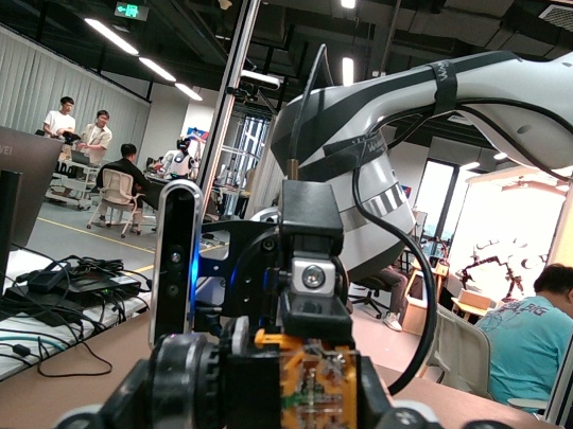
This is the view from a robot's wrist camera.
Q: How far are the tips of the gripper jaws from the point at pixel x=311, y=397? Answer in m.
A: 0.039
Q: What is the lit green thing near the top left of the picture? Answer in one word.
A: Sign
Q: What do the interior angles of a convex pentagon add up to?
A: They add up to 540 degrees.
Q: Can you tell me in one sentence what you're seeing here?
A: I see robotic hardware close up, with a large white and black robot arm behind it and people standing and sitting in an indoor workspace.
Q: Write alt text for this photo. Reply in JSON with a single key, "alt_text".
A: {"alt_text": "A robot arm wrapped with black cables in a busy workspace, with several people in the background."}
